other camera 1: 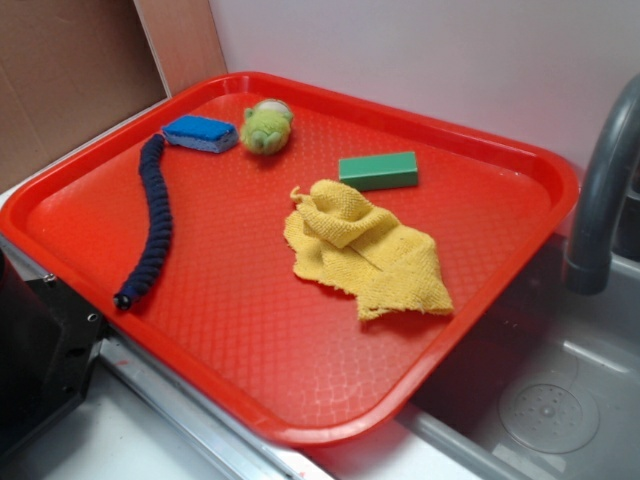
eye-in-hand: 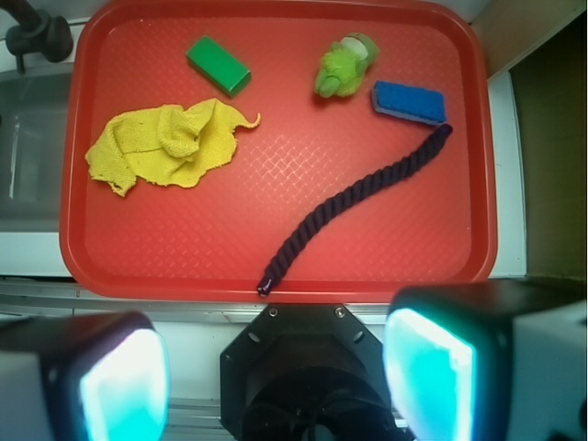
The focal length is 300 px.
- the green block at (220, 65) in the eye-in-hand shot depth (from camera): 0.275 m
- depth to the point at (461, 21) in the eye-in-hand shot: 0.278 m
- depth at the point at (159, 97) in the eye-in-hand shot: 0.283 m
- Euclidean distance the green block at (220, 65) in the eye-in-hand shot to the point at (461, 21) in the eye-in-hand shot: 0.242 m
